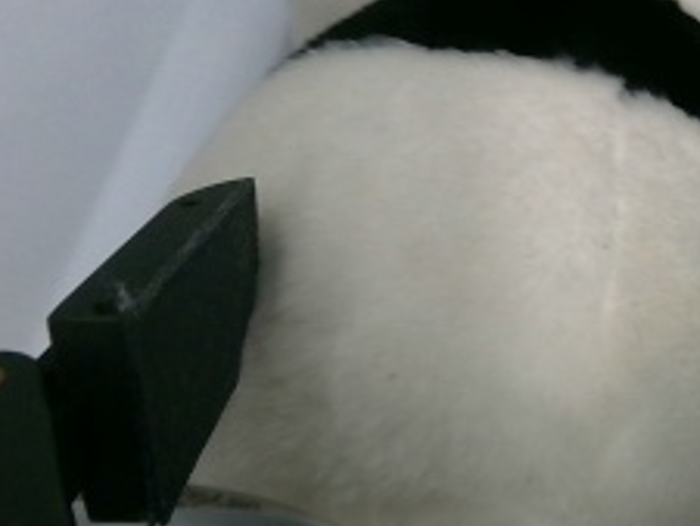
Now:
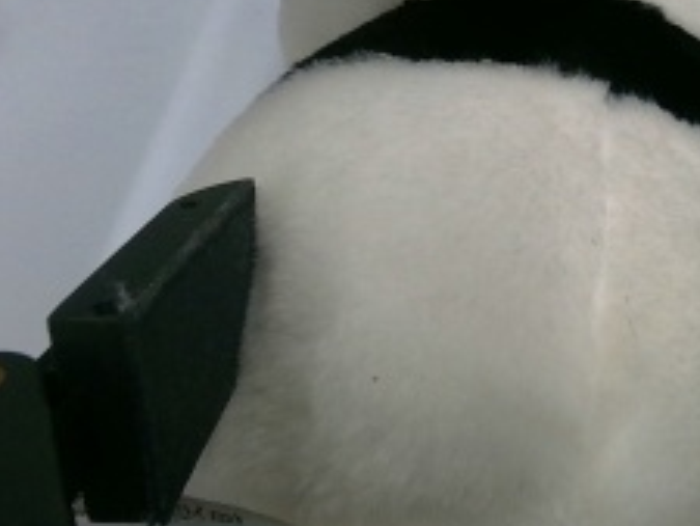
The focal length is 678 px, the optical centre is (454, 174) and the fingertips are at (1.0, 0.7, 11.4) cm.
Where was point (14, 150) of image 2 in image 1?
[0, 99]
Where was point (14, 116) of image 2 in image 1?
[1, 62]
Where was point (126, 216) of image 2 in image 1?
[111, 190]
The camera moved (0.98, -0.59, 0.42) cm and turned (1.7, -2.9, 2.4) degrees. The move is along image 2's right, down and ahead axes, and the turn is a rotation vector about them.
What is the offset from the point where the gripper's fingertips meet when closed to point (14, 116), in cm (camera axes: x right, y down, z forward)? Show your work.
Same point in image 1: (1, 62)
Lens distortion: small
Without the rotation = (1, 62) rotated by (-1.7, 2.9, -2.4) degrees = (47, 103)
Disparity in x = 47 - 14 = 33 px
Pixels from centre = 47 - 454 = -407 px
Depth = (focal length · move right - pixels from centre · move ahead) / disparity = (678 · 0.98 - (-407) · 0.42) / 33 = (664.44 - (-170.94)) / 33 = 835.38 / 33 = 25.3 cm
Right of the camera ≈ -16.6 cm
Down from the camera ≈ -2.2 cm
From the fingertips = (right, down, depth) - fingertips = (-16.6, -2.2, 25.3) - (1.0, 0.7, 11.4) = (-17.6, -2.9, 13.9) cm
If I closed now, would that point be between the fingertips? no
